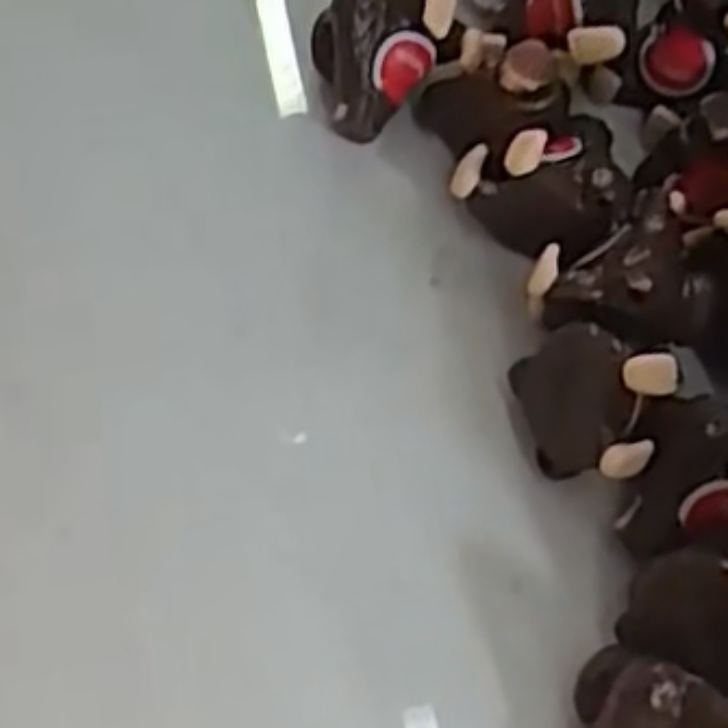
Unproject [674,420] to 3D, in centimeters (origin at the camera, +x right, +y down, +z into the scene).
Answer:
(4.0, 0.8, 17.8)

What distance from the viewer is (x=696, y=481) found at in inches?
7.09

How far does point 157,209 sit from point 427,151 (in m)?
0.044

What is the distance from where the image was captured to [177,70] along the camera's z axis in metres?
0.216

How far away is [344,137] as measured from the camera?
21.0 cm

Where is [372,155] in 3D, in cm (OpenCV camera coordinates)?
(0.1, -3.3, 21.1)

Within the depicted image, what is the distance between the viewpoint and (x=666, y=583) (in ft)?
0.565

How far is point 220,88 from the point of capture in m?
0.216

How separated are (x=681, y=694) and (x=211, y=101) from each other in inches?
4.58

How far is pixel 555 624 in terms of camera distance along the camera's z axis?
184 mm

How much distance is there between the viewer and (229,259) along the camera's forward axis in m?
0.207

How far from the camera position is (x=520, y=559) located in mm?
188

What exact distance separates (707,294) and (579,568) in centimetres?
4.2

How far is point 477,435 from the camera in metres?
0.196

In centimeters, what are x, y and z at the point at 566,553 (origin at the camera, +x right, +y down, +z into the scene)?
(2.8, 2.7, 18.8)

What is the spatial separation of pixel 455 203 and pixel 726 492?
5.9cm
